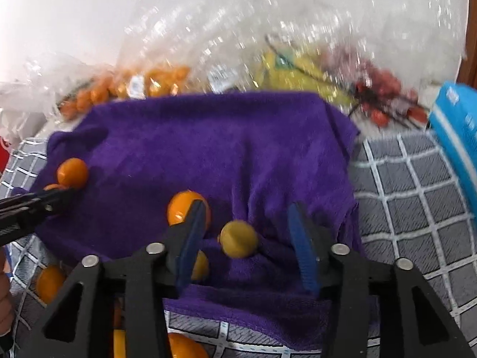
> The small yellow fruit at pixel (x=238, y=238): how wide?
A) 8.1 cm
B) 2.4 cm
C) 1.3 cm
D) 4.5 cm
B
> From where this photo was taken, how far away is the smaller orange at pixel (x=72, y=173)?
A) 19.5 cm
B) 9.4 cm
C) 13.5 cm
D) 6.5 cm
A
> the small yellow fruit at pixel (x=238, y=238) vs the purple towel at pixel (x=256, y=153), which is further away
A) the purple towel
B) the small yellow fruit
A
